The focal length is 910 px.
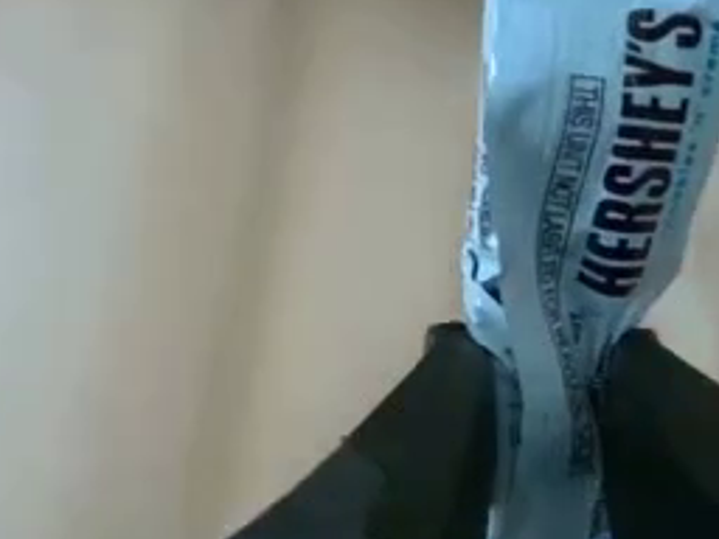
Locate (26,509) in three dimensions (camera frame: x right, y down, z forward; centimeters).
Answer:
(-6.8, 5.0, 20.1)

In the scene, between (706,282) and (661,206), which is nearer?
(661,206)

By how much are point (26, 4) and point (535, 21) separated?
0.545 feet

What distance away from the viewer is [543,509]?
0.103m

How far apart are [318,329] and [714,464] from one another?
12.7 cm

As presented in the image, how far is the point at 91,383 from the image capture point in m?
0.201

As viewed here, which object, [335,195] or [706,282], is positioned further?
[335,195]

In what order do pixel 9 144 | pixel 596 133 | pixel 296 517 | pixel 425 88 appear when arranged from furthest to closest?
pixel 9 144
pixel 425 88
pixel 596 133
pixel 296 517

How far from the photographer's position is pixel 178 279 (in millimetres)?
200

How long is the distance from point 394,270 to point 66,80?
89mm

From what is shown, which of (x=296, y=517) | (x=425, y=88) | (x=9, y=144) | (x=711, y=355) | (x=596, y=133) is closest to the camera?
(x=296, y=517)

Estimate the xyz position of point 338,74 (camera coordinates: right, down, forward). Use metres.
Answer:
(-0.004, -0.043, 0.198)

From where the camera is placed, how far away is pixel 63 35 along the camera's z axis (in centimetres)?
21.5

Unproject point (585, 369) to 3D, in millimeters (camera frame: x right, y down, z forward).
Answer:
(25, 11, 99)

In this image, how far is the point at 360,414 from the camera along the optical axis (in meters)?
0.187

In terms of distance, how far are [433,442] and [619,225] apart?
3.3cm

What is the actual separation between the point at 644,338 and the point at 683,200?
16mm

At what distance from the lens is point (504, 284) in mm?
96

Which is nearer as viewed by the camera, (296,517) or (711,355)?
(296,517)

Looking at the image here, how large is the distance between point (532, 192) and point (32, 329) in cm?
14.5

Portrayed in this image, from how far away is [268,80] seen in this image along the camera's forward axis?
20.1 centimetres

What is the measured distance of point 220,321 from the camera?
0.645 feet

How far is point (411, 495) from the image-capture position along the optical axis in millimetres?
67
